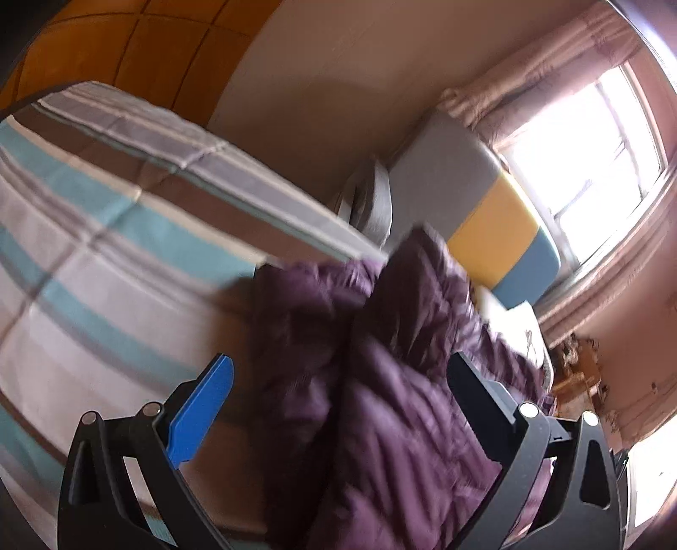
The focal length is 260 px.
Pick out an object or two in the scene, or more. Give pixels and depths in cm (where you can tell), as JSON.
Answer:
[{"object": "quilted jacket", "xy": [381, 381], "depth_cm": 13.8}, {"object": "striped bed", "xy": [105, 237]}]

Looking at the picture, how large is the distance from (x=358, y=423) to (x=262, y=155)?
4.421 ft

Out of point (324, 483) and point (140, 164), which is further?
point (140, 164)

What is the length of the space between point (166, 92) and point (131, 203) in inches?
35.81

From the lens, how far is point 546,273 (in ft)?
3.479

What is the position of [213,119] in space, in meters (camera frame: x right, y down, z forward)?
(-0.664, -0.870, 1.084)

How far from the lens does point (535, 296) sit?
1.131 metres

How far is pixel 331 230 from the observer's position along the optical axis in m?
0.323

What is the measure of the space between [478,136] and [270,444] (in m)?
1.222

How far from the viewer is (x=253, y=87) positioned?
3.176 ft

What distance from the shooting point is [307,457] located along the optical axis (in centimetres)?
10.9

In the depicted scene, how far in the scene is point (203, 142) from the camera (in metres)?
0.286

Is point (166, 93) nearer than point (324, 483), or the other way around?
point (324, 483)

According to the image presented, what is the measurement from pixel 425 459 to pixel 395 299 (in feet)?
0.344

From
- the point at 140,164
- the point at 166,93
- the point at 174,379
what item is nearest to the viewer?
the point at 174,379

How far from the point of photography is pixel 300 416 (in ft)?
0.405

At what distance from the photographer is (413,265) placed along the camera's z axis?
0.570ft

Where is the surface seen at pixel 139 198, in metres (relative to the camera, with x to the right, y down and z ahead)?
(-0.182, -0.077, 0.179)
